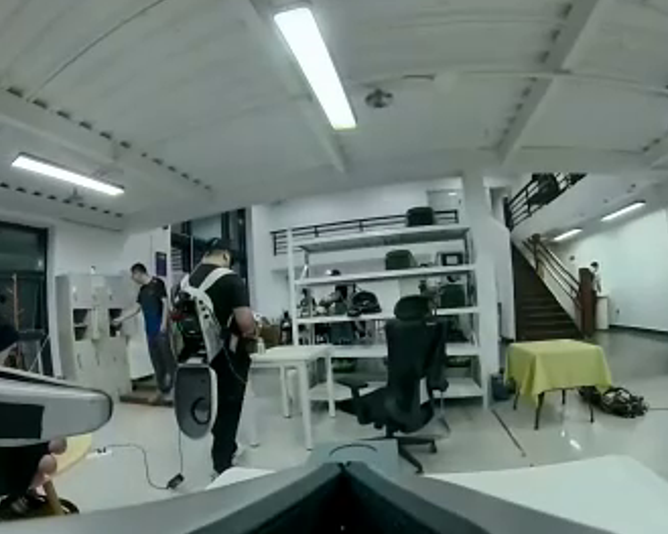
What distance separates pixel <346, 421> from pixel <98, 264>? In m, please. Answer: 4.487 m
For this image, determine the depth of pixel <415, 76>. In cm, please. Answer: 201.3 cm
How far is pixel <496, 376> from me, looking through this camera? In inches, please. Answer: 113.4 in
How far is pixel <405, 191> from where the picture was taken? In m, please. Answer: 5.408 m
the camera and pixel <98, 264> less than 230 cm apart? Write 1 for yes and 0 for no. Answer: 0
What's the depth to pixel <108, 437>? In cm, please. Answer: 238.4 cm
